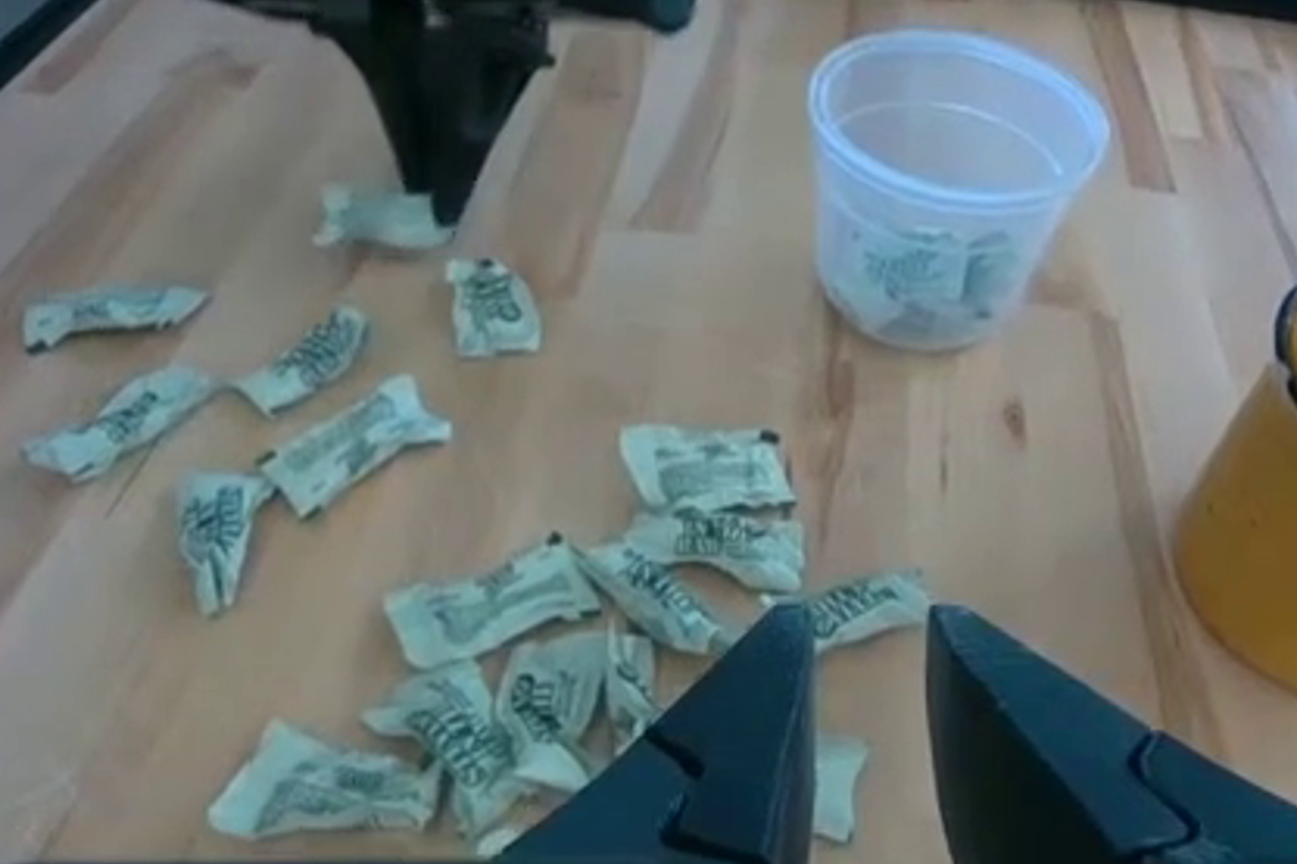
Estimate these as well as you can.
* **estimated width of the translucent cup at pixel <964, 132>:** 0.088m
